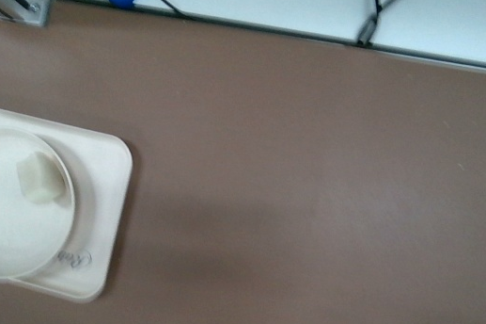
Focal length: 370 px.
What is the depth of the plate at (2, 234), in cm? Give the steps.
Physical size ≈ 20.3 cm
Edges: (9, 129), (9, 278)
Size in the image = 278 − 129 = 149 px
Distance from the camera = focal length × physical size ÷ size in the image = 370 × 20.3 ÷ 149 = 50.4 cm
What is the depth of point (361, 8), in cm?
45.1
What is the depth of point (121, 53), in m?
0.482
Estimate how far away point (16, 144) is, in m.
0.494
